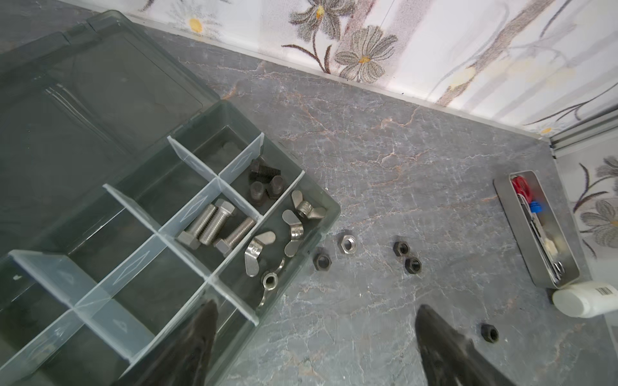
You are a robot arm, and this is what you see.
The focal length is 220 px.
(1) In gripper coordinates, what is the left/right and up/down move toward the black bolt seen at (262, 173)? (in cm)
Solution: 6.6 cm to the left, 2.0 cm down
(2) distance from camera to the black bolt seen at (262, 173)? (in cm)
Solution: 28.3 cm
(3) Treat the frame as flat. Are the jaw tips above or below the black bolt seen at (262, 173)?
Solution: below
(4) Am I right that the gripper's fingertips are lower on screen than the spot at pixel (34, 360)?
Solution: no
